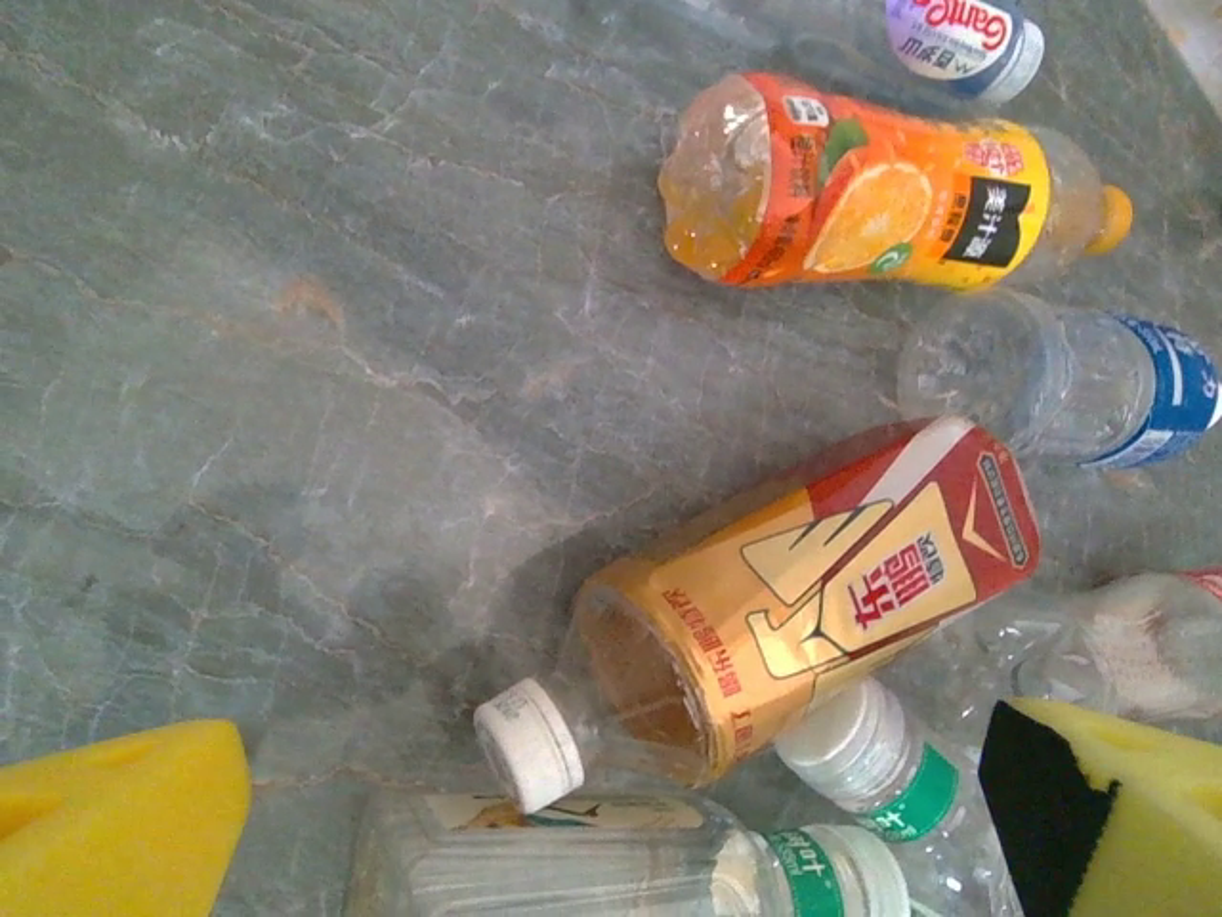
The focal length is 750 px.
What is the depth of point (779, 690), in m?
0.192
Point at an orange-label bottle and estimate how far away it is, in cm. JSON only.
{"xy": [774, 602], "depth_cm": 19.5}
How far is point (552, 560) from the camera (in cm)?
23.8
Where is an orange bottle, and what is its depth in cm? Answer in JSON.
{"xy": [791, 180], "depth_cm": 21.5}
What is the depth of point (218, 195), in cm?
20.5
